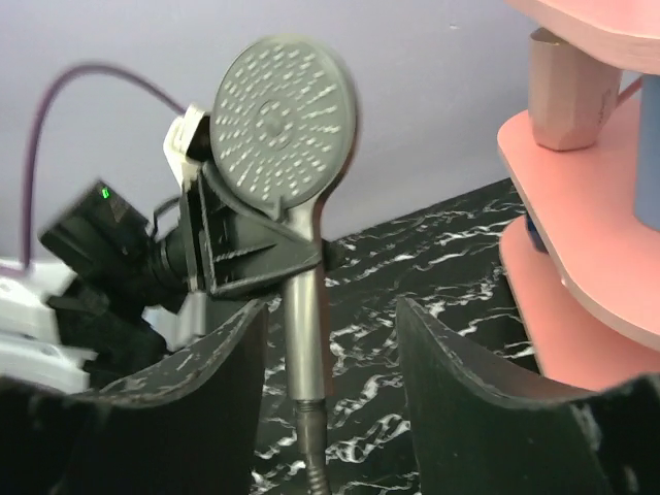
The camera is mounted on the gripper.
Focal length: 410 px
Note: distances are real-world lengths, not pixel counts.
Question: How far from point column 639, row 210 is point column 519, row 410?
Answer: about 352 millimeters

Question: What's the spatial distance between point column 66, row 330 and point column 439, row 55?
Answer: about 624 millimeters

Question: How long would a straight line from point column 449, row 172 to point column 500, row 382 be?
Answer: about 734 millimeters

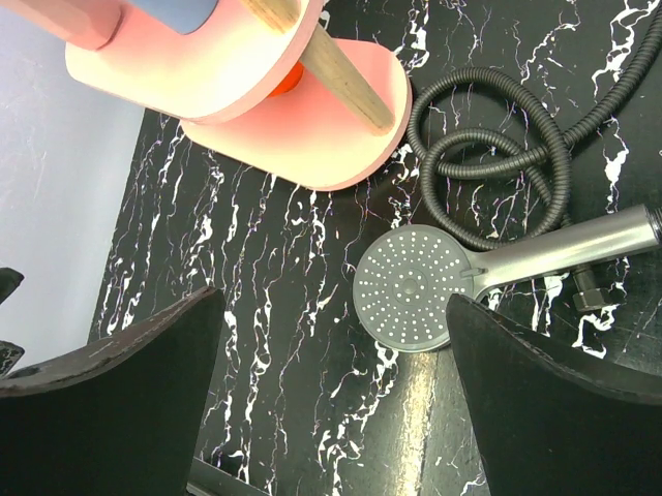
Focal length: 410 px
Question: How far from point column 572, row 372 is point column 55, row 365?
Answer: about 107 millimeters

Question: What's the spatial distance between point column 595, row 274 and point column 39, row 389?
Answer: about 361 millimeters

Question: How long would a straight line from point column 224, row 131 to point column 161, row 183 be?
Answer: about 173 millimeters

